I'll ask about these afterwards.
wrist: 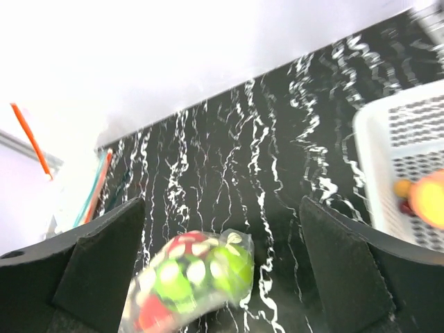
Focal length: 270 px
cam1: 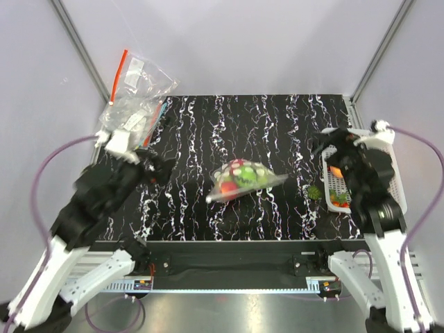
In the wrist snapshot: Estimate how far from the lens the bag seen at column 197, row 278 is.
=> Estimated at 382 millimetres.
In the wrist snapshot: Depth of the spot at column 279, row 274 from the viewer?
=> Looks like 450 millimetres.
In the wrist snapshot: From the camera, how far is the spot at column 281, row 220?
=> I'd say 491 millimetres.
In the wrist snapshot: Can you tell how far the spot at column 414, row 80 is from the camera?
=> Looks like 490 millimetres.
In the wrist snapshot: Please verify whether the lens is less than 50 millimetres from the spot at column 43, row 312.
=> No
